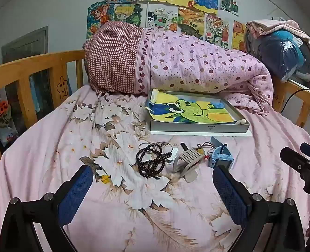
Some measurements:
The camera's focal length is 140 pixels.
Prompt: What distance is the green frog at (x=192, y=110) from the camera at? (in cm) Reply in plain English.
Response: Looks like 53.3 centimeters.

Prompt: What distance is the grey slatted hair clip at (x=188, y=160) from the camera at? (in cm) Reply in plain English.
Response: Looks like 24.0 centimeters.

Prompt: What distance is the point at (x=102, y=69) from the camera at? (in cm) Reply in plain English.
Response: Looks like 54.5 centimeters.

Prompt: What distance is the rolled pink dotted quilt at (x=197, y=68) from the camera at? (in cm) Reply in plain English.
Response: Looks like 52.9 centimeters.

Prompt: What distance is the point at (x=119, y=61) from the camera at? (in cm) Reply in plain English.
Response: Looks like 53.3 centimeters.

